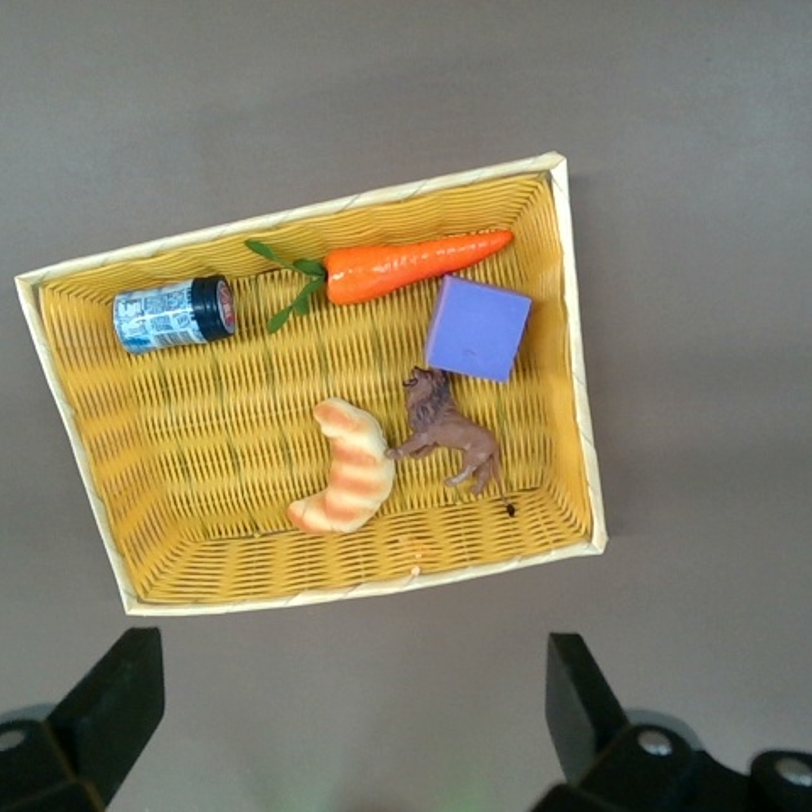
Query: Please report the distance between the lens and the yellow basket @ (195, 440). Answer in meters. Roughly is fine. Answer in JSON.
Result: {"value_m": 0.54}
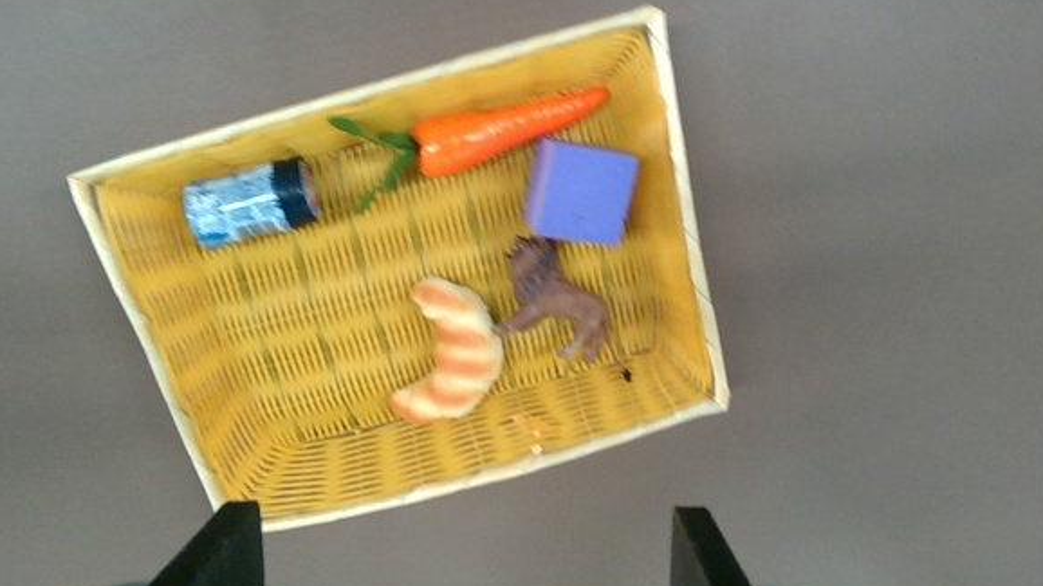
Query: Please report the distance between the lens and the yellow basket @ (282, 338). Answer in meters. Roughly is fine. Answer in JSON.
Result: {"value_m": 0.52}
